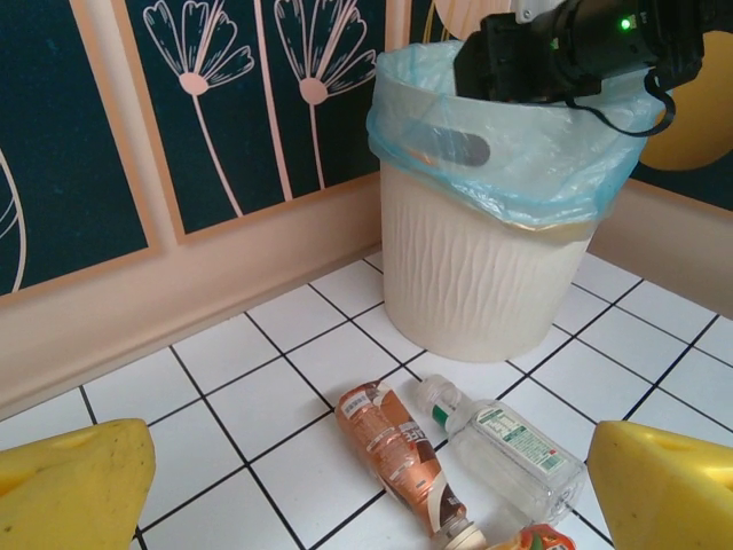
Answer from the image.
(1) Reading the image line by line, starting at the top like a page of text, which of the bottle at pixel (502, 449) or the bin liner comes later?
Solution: The bottle
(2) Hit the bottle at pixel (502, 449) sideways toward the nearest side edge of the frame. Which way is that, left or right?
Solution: Right
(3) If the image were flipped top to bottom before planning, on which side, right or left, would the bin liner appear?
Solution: Right
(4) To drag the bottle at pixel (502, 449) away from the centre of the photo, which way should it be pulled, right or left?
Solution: Right
